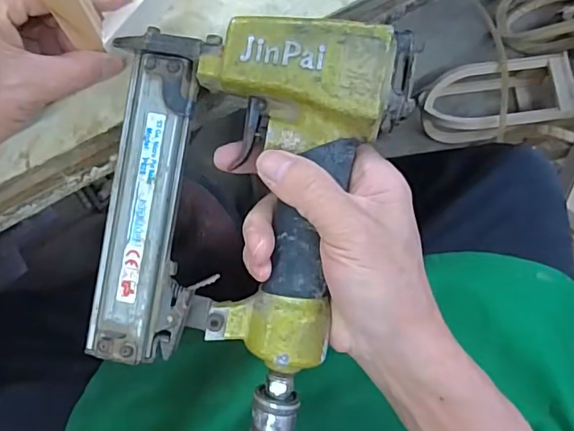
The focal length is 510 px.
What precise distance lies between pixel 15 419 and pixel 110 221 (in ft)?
0.795

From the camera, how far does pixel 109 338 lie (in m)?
0.258

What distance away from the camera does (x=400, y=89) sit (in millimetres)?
243

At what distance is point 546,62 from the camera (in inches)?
38.20

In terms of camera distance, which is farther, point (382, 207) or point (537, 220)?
point (537, 220)

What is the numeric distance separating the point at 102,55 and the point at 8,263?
618 millimetres

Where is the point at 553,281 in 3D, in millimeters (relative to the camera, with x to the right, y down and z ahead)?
(216, 53, 445)

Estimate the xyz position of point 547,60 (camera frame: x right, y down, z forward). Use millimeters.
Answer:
(473, -288, 973)

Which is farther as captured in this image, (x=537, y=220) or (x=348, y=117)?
(x=537, y=220)

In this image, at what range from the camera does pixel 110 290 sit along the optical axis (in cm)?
26.0

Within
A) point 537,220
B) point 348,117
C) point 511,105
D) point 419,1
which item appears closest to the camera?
point 348,117

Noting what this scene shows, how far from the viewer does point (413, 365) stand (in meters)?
0.243

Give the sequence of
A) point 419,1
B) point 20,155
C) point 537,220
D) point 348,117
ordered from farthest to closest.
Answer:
point 537,220 → point 419,1 → point 20,155 → point 348,117

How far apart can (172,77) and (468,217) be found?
1.031ft

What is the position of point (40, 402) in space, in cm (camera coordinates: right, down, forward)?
(-20.3, 15.2, 40.3)

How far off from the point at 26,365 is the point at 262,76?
0.325 meters

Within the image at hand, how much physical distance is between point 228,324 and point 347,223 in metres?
0.082

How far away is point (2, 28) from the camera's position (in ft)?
0.706

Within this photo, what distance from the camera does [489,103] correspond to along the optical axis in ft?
3.525

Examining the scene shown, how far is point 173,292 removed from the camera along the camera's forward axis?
0.267 metres

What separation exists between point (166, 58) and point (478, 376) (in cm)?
21.7

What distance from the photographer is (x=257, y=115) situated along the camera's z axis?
258 mm

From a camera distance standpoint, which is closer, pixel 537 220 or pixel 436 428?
pixel 436 428
